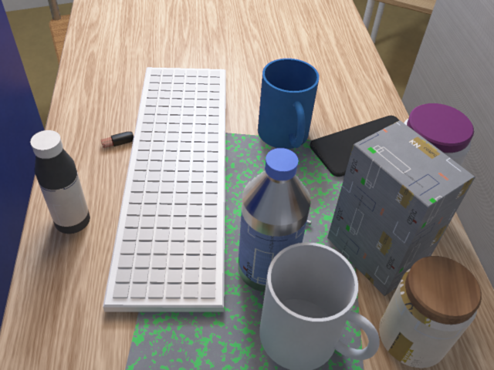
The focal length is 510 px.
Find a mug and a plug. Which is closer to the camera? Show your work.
Mug: at (312, 295), depth ≈ 56.3 cm
Plug: at (118, 139), depth ≈ 72.5 cm
Compare the depths: 56.3 < 72.5
Answer: mug
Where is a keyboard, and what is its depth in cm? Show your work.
Location: (174, 198)
Edge pixels: (124, 189), (224, 191)
Span in the image = √((224 - 124)² + (191 - 189)²) = 100 px
Real span ≈ 12.8 cm
Distance from the camera = focal length · real span / span in the image = 510 · 12.8 / 100 = 65.3 cm
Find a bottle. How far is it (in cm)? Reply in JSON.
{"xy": [59, 183], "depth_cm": 56.2}
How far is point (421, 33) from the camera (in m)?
2.674
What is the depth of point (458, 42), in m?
1.170
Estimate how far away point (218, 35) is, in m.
0.938
